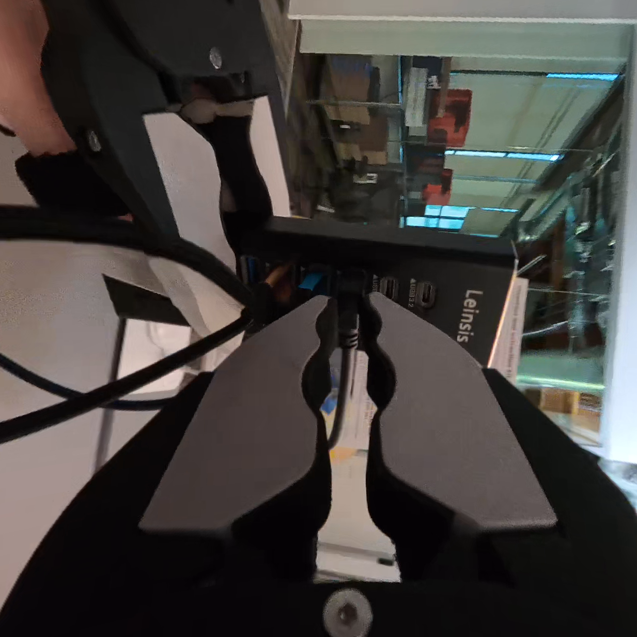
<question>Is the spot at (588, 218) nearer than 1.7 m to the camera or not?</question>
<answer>No.</answer>
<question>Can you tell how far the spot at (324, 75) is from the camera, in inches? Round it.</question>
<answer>144 in.</answer>
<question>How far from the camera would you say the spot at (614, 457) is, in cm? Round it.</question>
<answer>243 cm.</answer>
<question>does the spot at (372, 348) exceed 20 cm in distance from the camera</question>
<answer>No.</answer>
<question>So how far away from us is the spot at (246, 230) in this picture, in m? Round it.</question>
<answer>0.16 m.</answer>
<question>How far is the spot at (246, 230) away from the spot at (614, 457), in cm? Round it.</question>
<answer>308 cm.</answer>
